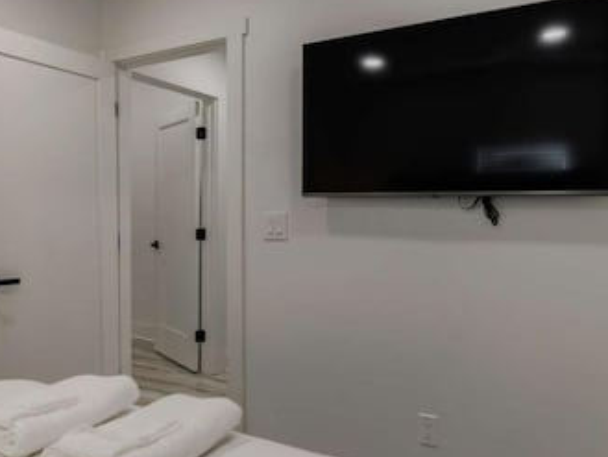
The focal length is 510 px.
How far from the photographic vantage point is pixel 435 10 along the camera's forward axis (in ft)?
6.86

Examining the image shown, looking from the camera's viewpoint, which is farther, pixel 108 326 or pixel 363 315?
pixel 108 326

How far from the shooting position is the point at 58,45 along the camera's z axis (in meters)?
2.75

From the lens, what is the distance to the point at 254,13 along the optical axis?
2.50 meters

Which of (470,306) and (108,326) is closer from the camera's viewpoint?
(470,306)

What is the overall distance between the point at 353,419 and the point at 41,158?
200cm

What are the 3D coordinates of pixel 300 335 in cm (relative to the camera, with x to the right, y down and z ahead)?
(-2, 50, 240)

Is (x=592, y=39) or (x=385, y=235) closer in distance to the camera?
(x=592, y=39)

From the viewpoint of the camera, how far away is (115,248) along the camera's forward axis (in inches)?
119

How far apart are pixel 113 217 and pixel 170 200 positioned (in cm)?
137

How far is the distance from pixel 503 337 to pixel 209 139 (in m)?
2.79

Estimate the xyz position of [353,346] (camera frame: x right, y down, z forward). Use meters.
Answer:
(0.21, 0.52, 2.27)

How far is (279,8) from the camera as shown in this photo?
2.43 meters

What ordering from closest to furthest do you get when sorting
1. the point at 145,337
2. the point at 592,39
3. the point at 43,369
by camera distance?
the point at 592,39 < the point at 43,369 < the point at 145,337

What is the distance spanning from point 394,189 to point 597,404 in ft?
3.42

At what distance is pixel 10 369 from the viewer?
2432 millimetres

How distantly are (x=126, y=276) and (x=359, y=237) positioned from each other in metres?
1.58

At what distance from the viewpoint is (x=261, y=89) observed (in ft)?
8.17

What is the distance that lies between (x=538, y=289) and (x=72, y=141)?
7.83 ft

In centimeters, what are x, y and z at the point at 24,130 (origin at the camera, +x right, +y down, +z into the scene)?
(-140, -49, 249)

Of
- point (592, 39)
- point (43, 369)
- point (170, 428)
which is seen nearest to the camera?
point (170, 428)

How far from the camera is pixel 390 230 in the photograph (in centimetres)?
219

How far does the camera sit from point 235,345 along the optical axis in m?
2.57
